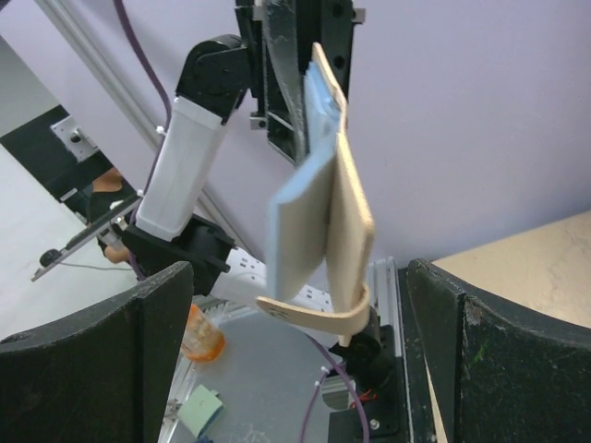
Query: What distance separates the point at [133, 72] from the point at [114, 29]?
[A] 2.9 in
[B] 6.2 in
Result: [A]
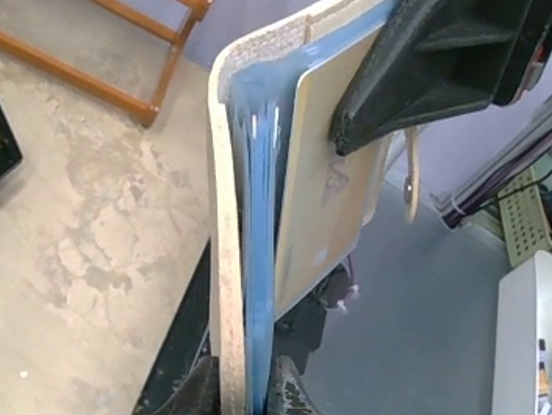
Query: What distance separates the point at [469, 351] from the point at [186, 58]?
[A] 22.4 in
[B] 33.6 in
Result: [A]
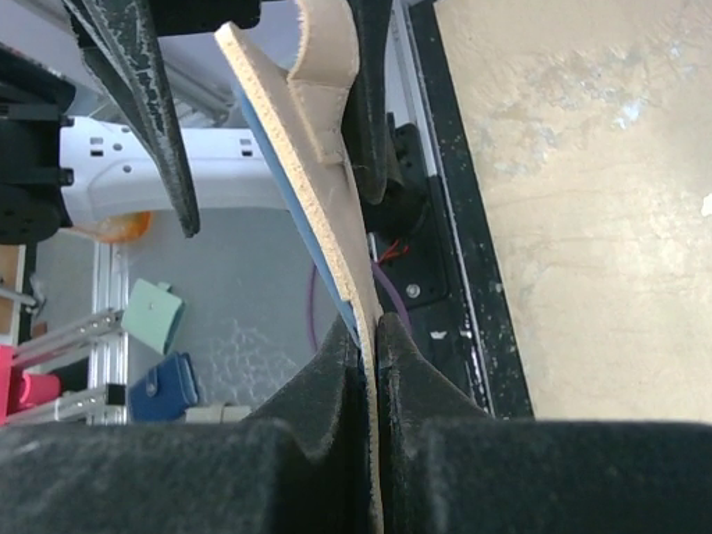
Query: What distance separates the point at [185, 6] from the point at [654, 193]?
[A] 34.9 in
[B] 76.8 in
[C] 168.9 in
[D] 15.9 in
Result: [D]
